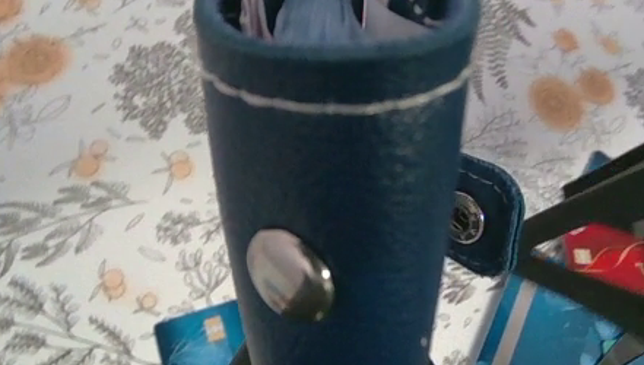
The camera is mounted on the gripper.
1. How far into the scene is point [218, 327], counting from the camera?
Estimated at 31.6 centimeters.
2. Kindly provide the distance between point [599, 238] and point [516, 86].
approx 11.0 centimeters
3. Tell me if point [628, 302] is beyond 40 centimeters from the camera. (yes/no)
no
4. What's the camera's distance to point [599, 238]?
I'd estimate 38.6 centimeters.
